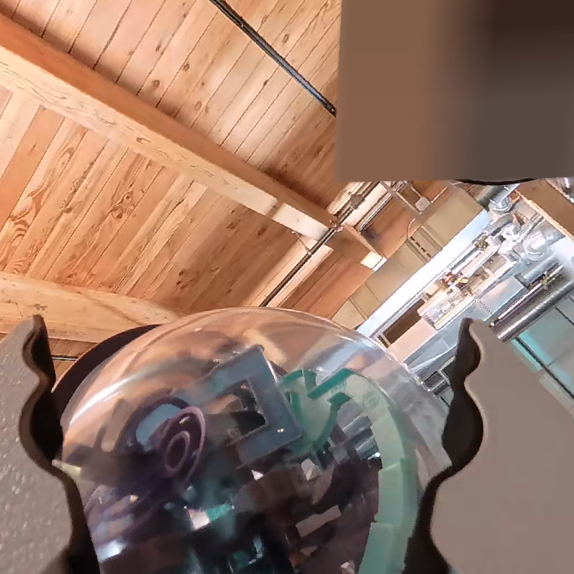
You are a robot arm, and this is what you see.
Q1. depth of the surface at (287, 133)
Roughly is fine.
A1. Depth: 3.49 m.

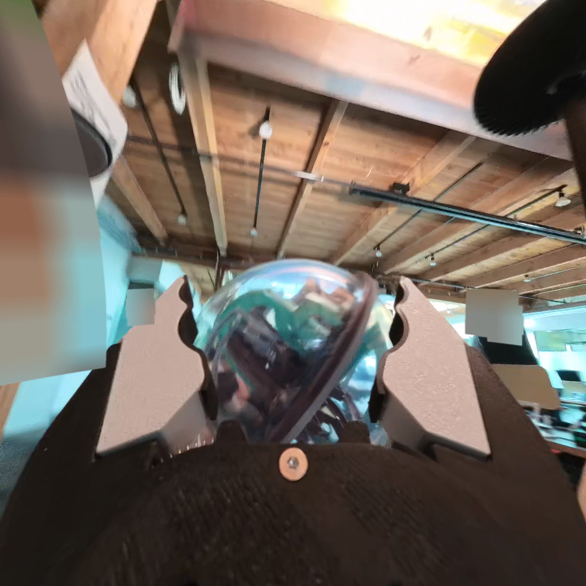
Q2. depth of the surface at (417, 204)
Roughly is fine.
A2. Depth: 2.97 m.

